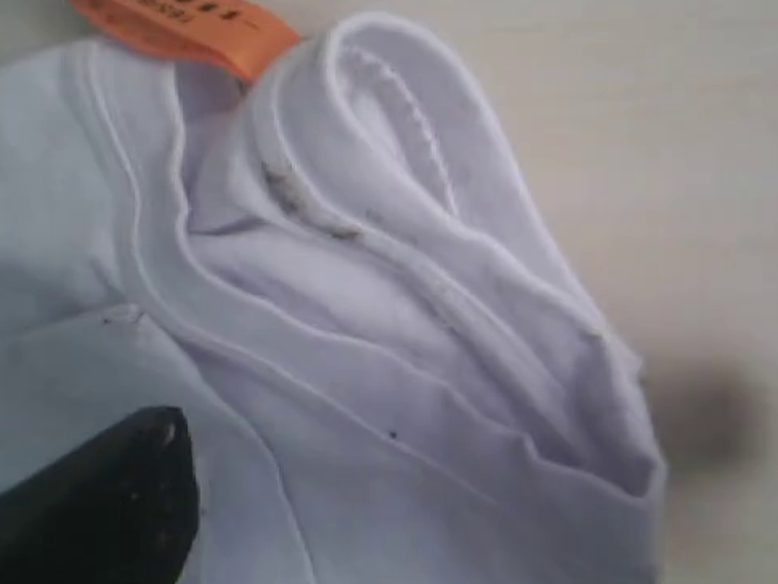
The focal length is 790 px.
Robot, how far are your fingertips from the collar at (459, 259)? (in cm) Around 3.4 centimetres, I'd say.
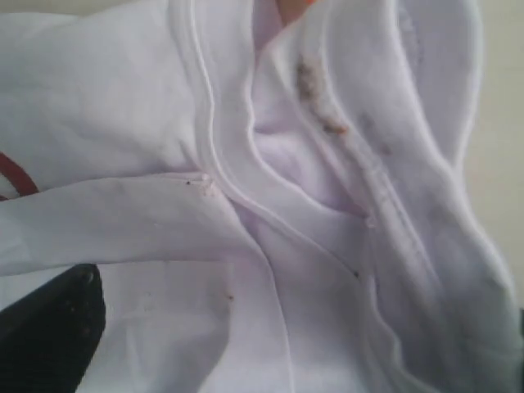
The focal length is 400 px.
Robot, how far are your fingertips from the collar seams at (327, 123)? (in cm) Around 5.3 centimetres, I'd say.
